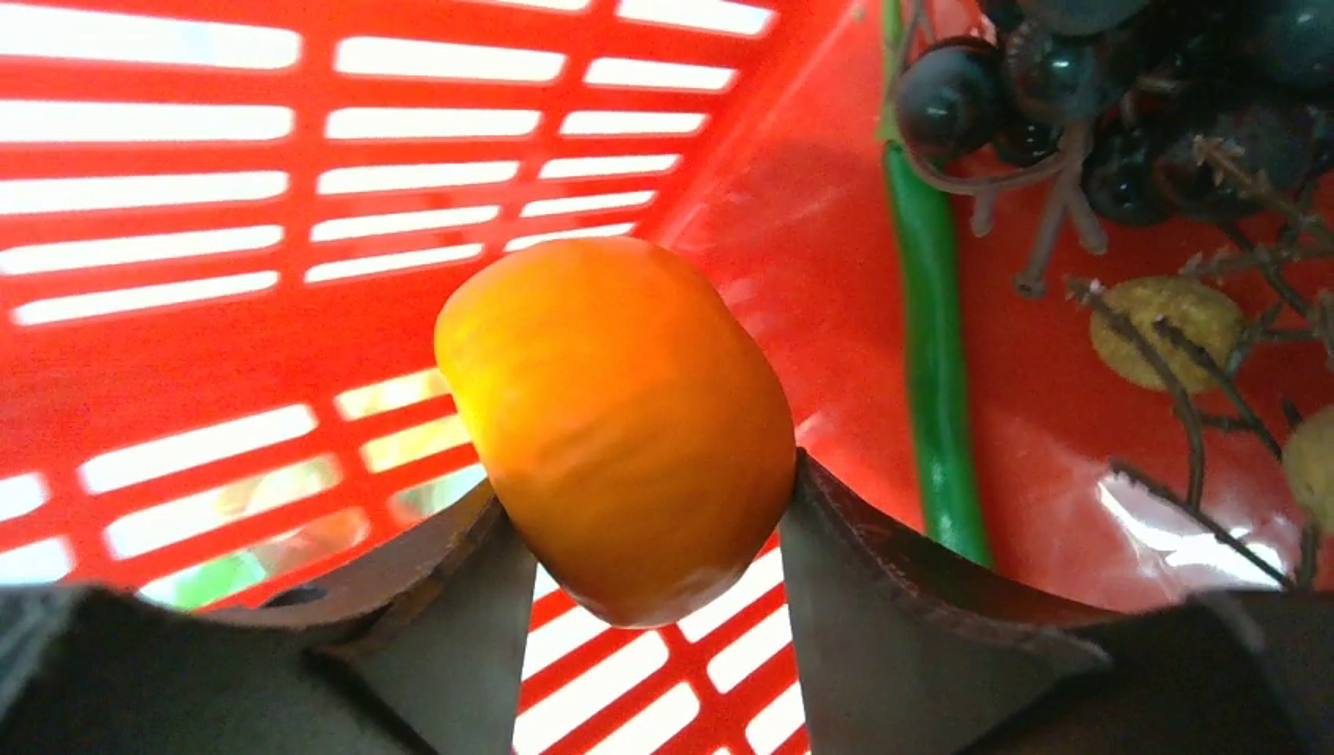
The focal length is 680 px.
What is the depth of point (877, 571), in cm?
7.9
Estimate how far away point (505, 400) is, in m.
0.104
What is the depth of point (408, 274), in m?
0.172
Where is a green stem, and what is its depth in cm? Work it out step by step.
Location: (928, 315)
Opposite edges: (907, 333), (960, 326)
Apparent size = √((960 - 907)² + (333 - 326)²) = 53 px
Actual size ≈ 1.1 cm
Distance = focal length × actual size / apparent size = 680 × 1.1 / 53 = 14.1 cm
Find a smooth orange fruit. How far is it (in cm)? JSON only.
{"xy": [622, 409], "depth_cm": 10.3}
